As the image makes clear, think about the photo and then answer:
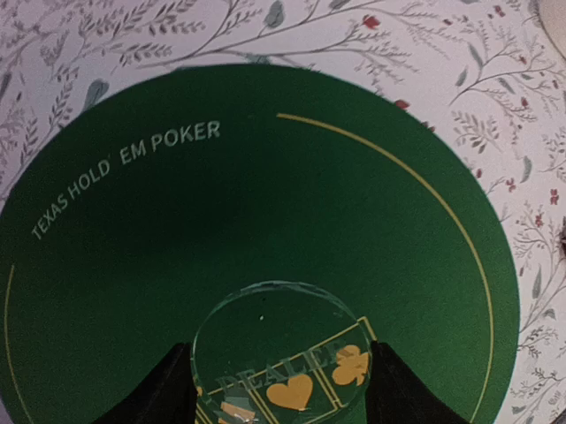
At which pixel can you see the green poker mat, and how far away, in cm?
(264, 194), 18.6 cm

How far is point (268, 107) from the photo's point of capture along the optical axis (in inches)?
7.47

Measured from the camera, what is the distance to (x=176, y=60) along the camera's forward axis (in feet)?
0.62

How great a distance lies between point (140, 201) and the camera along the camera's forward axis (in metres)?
0.18

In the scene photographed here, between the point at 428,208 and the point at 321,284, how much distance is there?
0.299 ft

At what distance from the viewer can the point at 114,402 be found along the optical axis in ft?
0.56

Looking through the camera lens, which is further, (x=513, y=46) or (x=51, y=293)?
(x=513, y=46)

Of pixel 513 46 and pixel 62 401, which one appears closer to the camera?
pixel 62 401

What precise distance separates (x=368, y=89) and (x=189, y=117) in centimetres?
12.5

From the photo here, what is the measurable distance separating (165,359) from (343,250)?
133 mm

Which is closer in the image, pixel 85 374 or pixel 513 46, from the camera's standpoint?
pixel 85 374

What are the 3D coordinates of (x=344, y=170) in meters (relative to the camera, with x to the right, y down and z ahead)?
(0.041, -0.024, 0.190)

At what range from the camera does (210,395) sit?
0.18 meters

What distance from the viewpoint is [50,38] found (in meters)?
0.18

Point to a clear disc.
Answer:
(276,341)

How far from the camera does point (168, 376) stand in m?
0.07

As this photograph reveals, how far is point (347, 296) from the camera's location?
18.6 cm

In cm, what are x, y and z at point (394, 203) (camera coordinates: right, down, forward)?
(7.6, -0.3, 19.1)

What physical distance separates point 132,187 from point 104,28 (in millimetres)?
141
